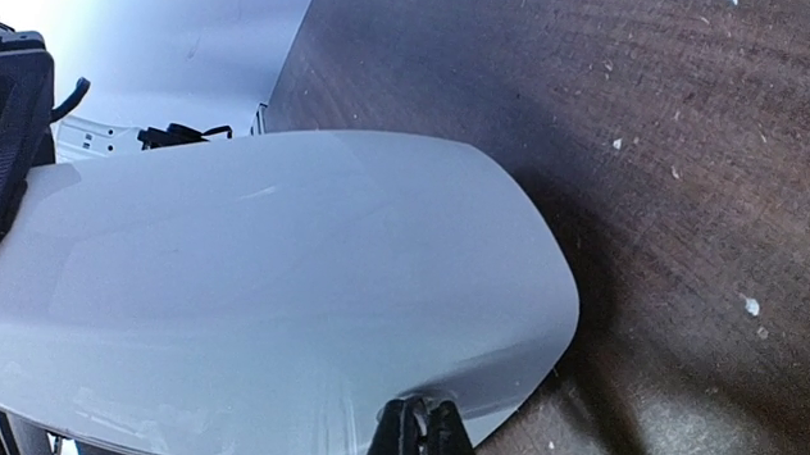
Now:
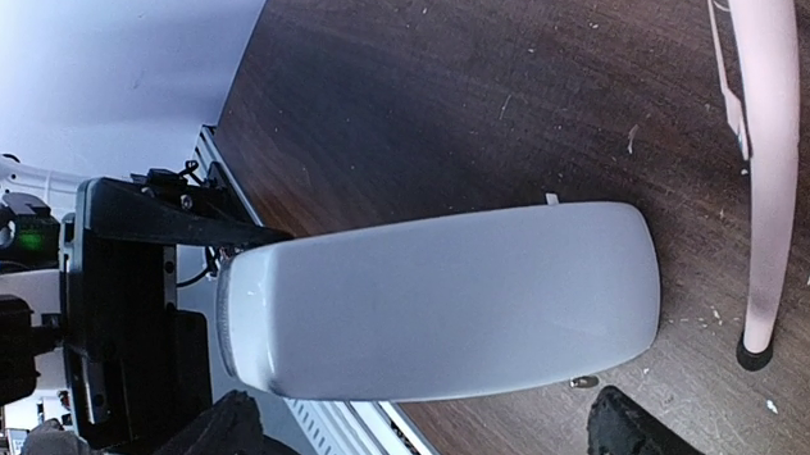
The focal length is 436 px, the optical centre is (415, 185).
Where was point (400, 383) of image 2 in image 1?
moved
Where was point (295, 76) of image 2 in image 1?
[331, 31]
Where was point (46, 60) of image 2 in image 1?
[103, 23]
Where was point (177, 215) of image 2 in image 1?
moved
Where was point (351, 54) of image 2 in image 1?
out of view
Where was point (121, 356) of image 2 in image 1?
moved
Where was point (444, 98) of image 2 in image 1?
[457, 3]
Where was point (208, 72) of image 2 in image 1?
[266, 45]
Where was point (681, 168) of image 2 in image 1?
out of view
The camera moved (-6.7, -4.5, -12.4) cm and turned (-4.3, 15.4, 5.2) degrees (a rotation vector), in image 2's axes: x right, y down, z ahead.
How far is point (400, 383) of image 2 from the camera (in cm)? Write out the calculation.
Same point in image 1: it moved, so can't triangulate
Depth by eye ≈ 10.1 cm
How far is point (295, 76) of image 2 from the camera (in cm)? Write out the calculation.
Same point in image 1: (331, 31)
Lens distortion: too large to triangulate
Depth by eye ≈ 49.5 cm
